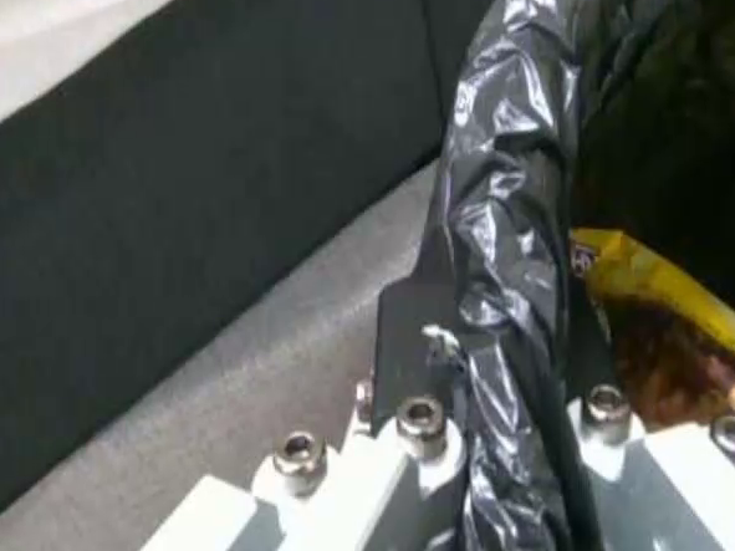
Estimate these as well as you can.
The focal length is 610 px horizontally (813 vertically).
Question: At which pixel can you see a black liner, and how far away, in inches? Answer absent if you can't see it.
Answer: (514,297), 4.2 inches

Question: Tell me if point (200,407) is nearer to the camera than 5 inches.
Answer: no

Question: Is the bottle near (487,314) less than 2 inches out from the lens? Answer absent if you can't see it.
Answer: absent

